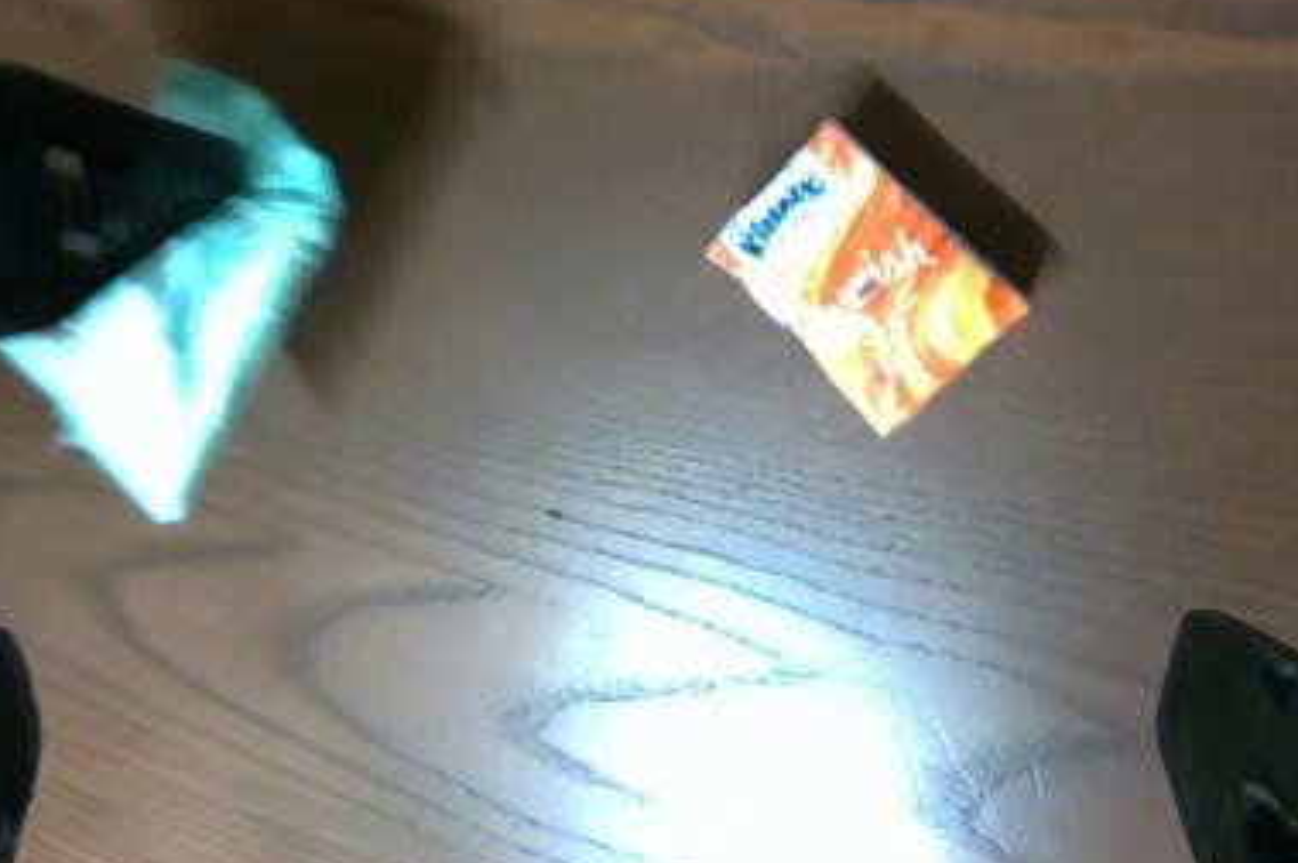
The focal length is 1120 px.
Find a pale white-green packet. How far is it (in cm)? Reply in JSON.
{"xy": [145, 368], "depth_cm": 35.5}
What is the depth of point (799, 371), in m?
0.335
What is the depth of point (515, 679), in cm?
37.9
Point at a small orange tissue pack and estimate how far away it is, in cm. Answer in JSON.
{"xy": [844, 255], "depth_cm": 29.5}
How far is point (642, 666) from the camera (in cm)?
36.2
